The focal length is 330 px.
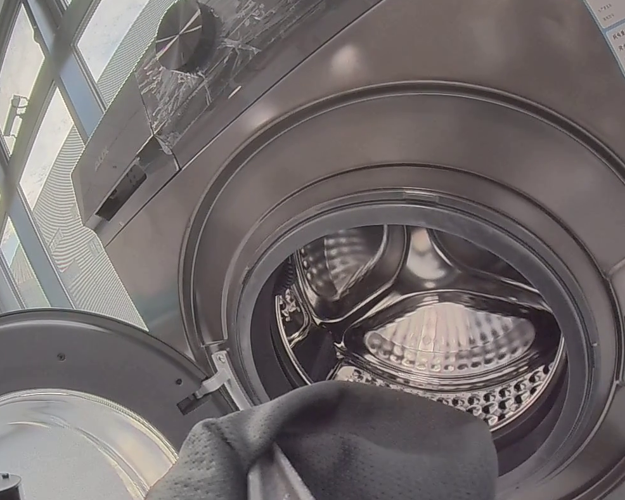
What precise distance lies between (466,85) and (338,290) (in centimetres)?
47.0

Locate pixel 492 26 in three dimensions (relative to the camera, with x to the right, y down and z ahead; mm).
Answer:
(105, -119, 155)

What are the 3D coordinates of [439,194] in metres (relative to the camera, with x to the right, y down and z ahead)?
(0.081, -0.034, 0.207)

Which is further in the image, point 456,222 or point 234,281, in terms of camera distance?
point 234,281

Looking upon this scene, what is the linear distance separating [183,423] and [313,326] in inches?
14.36

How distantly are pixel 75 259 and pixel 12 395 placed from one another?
6.882 ft

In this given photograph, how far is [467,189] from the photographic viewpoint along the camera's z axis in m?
0.203

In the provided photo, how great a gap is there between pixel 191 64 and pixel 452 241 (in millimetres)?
413

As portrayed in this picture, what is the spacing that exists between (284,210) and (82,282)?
7.467ft

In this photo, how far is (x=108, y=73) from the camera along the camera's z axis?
124.4 centimetres

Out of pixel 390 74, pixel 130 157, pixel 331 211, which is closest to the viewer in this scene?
pixel 390 74

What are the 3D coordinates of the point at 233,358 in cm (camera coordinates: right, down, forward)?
(-8.5, 12.3, 35.1)

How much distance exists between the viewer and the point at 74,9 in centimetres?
114.2

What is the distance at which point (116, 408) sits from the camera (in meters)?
0.277

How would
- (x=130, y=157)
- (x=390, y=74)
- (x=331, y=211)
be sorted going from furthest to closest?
(x=130, y=157) → (x=331, y=211) → (x=390, y=74)

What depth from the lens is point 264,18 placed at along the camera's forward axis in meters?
0.191

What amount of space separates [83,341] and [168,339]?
11.9 centimetres

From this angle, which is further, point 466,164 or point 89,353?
point 89,353

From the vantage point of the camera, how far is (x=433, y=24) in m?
0.166

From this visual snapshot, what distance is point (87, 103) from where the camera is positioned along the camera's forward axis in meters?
1.278

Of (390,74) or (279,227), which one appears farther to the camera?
(279,227)

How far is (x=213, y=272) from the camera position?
1.041ft

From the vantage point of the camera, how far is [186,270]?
324mm
